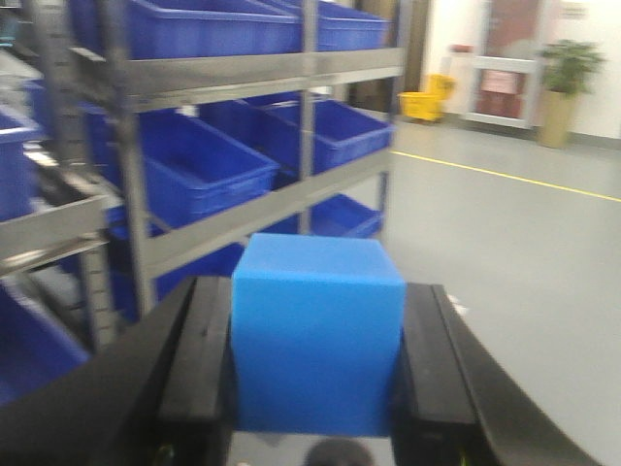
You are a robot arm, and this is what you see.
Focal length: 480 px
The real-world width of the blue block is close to 0.033 metres.
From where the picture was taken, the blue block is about 0.093 metres away.
